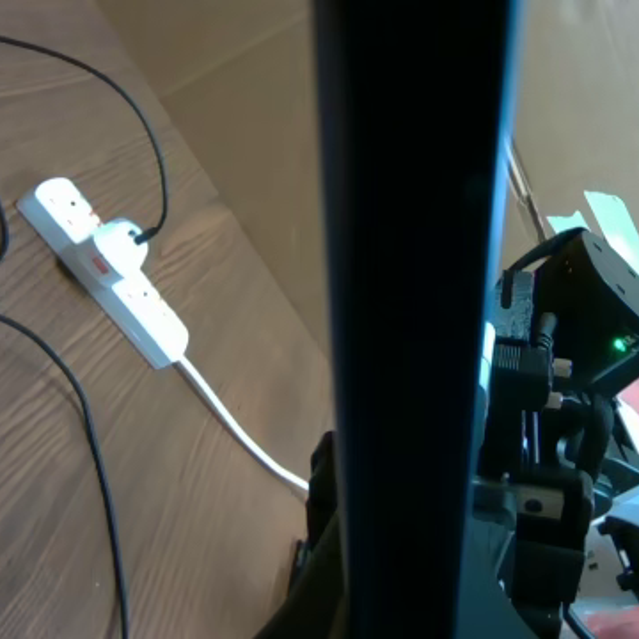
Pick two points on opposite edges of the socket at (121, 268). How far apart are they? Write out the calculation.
True span ~ 20.2 cm
Edges: (46, 181), (186, 345)
Apparent span = sqrt((186 - 46)**2 + (345 - 181)**2) = 216 px
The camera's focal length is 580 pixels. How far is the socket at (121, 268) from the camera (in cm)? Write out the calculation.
Distance from the camera = focal length * true span / apparent span = 580 * 20.2 / 216 = 54.2 cm
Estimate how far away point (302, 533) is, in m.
0.739
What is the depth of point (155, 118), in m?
0.819
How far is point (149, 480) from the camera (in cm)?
52.8
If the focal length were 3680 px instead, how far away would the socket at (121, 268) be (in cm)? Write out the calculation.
Distance from the camera = focal length * true span / apparent span = 3680 * 20.2 / 216 = 344.1 cm
